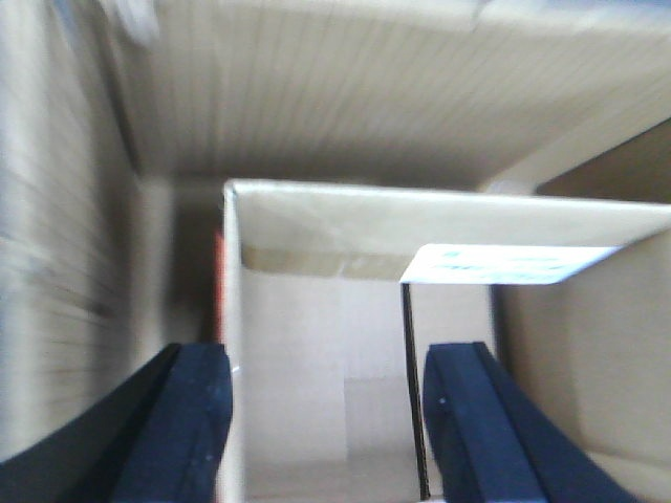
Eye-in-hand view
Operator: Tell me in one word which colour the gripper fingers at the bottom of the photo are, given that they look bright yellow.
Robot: Black
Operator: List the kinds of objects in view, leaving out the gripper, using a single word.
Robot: Boxes
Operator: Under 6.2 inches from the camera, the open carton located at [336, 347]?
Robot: no
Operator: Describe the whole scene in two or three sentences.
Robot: The camera looks down past two dark gripper fingers at an open, pale brown box. A whitish label sits near the box's upper rim, and more brown, cardboard-like surfaces surround it. Much of the picture is blurry, especially towards the edges.
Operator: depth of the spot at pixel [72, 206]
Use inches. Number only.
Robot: 6.5
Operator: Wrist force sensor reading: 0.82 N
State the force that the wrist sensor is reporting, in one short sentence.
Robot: The wrist force sensor reads 0.82 N.
